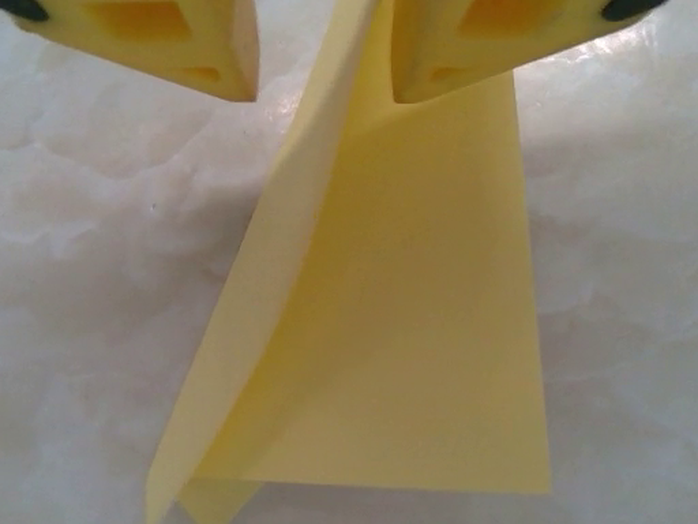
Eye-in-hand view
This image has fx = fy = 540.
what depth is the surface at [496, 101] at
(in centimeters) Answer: Roughly 11.9cm
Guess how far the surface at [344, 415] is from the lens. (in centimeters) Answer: Roughly 10.7cm
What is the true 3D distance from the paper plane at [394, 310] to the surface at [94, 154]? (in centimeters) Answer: Roughly 8.2cm
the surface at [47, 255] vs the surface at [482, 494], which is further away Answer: The surface at [47, 255]
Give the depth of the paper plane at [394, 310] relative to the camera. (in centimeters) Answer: Roughly 11.1cm
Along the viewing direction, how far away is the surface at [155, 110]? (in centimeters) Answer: Roughly 13.0cm
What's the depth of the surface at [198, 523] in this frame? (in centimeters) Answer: Roughly 10.7cm
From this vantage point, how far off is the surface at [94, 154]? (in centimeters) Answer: Roughly 12.9cm
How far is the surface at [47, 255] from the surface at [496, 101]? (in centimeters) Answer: Roughly 11.0cm
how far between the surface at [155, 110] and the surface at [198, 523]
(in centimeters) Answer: Roughly 9.5cm
